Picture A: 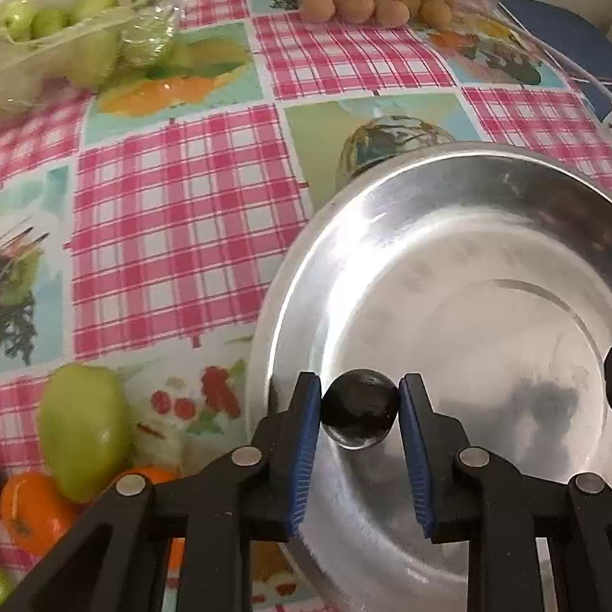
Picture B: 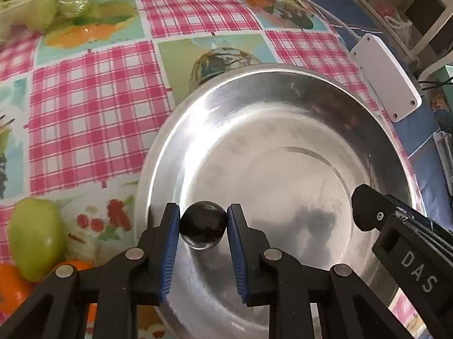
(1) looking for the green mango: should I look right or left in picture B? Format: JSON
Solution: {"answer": "left"}
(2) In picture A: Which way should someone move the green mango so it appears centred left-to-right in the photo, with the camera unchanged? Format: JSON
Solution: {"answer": "right"}
